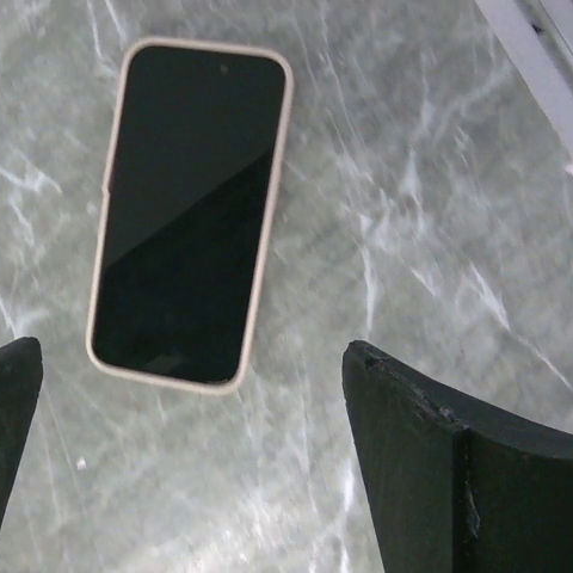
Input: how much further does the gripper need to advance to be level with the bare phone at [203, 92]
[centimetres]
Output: 12.4 centimetres
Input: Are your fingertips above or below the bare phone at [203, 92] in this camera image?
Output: below
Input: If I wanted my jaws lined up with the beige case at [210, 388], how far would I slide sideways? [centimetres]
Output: right: 0.5 centimetres
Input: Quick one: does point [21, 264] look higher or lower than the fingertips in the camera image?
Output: higher
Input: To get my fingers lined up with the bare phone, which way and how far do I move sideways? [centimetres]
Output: right: 0.2 centimetres
